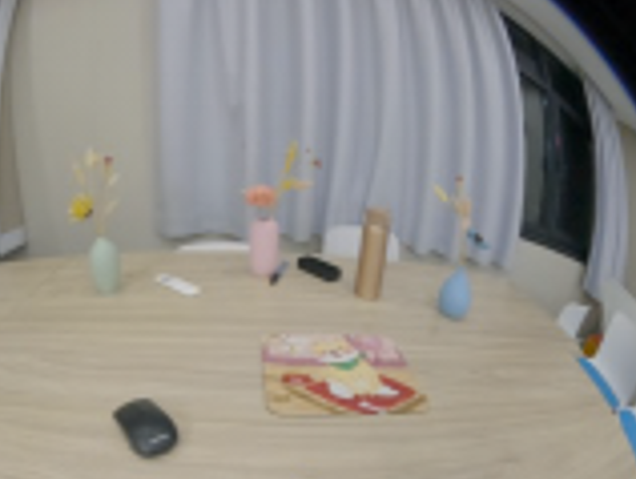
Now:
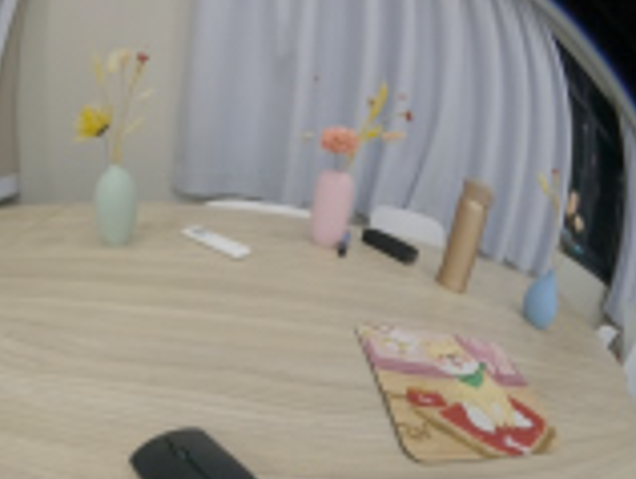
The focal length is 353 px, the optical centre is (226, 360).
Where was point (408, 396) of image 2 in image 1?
[283, 378]
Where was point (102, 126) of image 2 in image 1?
[88, 211]
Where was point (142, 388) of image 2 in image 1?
[122, 383]
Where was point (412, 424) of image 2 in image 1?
[278, 394]
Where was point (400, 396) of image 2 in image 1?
[276, 378]
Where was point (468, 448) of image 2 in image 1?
[321, 408]
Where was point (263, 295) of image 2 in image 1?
[202, 323]
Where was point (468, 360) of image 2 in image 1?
[350, 351]
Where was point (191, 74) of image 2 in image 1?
[159, 132]
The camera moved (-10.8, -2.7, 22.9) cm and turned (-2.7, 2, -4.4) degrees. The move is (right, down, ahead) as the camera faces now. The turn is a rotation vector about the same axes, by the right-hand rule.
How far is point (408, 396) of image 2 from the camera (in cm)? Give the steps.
Match in image 1: (283, 378)
Lens distortion: too large to triangulate
Depth by eye ≈ 30.5 cm
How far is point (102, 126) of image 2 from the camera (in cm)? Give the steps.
Match in image 1: (88, 211)
Lens distortion: too large to triangulate
Depth by eye ≈ 41.7 cm
